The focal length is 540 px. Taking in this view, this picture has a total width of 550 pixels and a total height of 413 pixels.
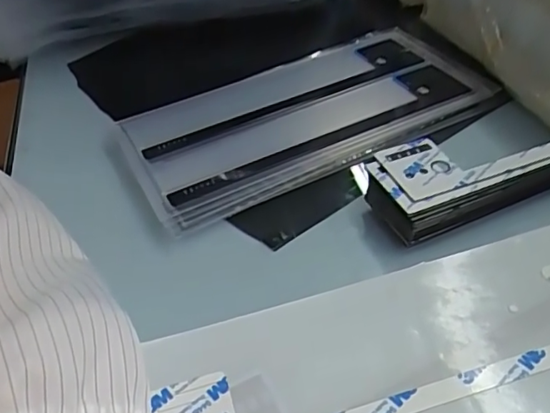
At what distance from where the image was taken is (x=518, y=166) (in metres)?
0.294

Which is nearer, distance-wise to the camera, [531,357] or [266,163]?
[531,357]

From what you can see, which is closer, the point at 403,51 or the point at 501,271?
the point at 501,271

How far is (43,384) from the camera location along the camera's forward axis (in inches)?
6.95

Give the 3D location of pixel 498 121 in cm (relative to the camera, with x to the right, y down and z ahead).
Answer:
(15.6, -6.0, 38.0)

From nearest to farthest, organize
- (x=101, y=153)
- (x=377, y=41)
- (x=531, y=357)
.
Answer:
(x=531, y=357), (x=101, y=153), (x=377, y=41)

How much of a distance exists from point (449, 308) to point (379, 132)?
0.436 feet

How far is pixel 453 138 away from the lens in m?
0.360

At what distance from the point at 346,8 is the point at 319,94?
0.184 m

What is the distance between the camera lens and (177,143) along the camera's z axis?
354mm

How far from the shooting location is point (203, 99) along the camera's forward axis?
39.2cm

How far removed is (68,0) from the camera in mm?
427

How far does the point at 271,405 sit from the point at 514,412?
0.323 ft

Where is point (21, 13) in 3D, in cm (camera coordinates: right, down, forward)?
(-20.9, -15.8, 44.6)

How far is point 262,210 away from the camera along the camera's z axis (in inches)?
12.47

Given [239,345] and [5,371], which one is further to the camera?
[239,345]

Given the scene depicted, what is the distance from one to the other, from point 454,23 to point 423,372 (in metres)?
0.300

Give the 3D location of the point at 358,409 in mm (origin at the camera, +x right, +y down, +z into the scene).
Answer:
(34, 84, 223)

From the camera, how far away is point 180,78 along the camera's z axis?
1.963 ft

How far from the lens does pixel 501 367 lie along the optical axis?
0.233 m

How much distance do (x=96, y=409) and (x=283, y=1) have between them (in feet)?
1.393

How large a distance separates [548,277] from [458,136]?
128 mm

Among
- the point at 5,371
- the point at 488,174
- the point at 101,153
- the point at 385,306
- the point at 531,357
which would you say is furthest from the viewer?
the point at 101,153
